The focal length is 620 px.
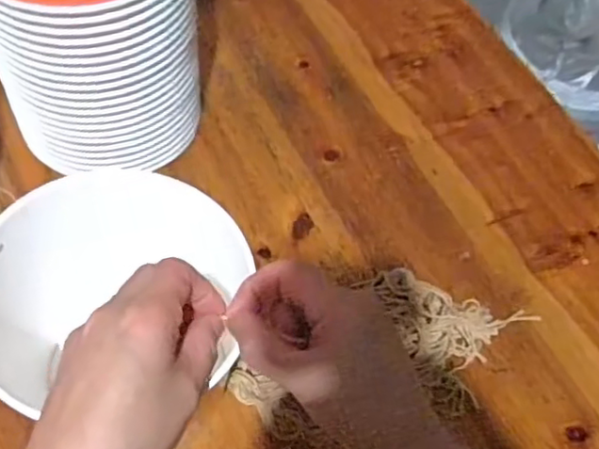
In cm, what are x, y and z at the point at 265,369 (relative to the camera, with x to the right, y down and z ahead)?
(-1.7, 7.3, 30.4)

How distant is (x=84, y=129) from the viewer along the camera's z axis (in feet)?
1.686

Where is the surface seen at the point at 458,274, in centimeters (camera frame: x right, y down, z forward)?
(13.1, 4.5, 53.2)

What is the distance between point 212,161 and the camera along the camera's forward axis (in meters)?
0.572

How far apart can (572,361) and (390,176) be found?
221mm

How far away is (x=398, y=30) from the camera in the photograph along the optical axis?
2.299 ft

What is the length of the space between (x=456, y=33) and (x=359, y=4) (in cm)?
10.7

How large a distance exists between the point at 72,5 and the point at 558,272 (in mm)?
428

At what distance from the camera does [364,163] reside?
1.959 ft

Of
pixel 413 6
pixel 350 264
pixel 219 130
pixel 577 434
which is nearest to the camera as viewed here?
pixel 577 434

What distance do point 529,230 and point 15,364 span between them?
1.423 ft

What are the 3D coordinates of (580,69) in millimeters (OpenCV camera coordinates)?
(487, -261, 1198)

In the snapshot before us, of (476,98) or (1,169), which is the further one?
(476,98)

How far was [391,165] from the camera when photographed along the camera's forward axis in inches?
23.51

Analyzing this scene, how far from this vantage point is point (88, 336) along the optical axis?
0.873 feet

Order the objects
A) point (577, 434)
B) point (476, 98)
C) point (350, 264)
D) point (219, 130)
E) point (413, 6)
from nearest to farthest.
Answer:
point (577, 434) < point (350, 264) < point (219, 130) < point (476, 98) < point (413, 6)

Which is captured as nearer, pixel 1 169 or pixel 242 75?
pixel 1 169

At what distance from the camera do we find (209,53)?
2.127ft

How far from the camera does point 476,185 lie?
23.30 inches

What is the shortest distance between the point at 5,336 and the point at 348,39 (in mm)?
474

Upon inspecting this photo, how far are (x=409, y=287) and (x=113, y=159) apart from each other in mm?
271

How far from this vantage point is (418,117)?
633mm

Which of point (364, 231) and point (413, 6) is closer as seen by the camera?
point (364, 231)
